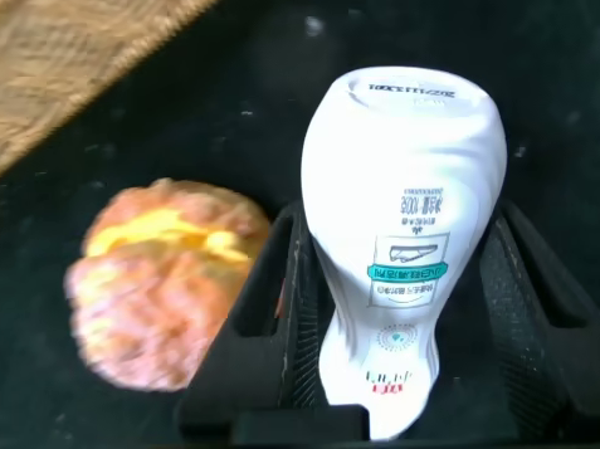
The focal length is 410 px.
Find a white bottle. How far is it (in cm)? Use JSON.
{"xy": [403, 157], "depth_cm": 8.7}
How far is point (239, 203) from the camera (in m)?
0.153
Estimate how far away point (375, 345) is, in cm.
11.5
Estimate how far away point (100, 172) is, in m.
0.176
